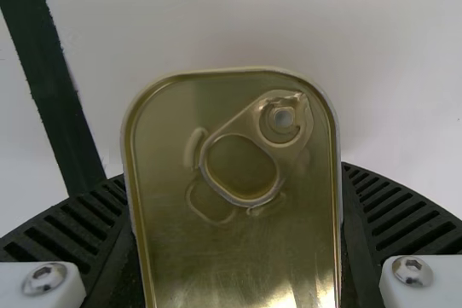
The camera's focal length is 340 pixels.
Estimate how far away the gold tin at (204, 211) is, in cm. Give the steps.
Physical span ≈ 5.3 cm
Opposite edges: (132, 212), (340, 211)
Span in the image = √((340 − 132)² + (212 − 211)²) = 208 px
Depth = focal length × physical span / span in the image = 340 × 5.3 / 208 = 8.7 cm
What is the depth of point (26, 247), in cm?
7.3
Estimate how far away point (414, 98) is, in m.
0.150
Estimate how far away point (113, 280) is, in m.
0.070
